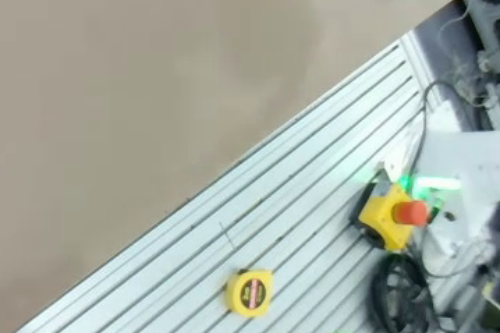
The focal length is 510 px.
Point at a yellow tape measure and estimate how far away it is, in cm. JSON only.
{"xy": [250, 290], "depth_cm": 63.2}
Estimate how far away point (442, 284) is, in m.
0.837
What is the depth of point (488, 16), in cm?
204.5
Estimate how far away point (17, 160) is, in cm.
38.4
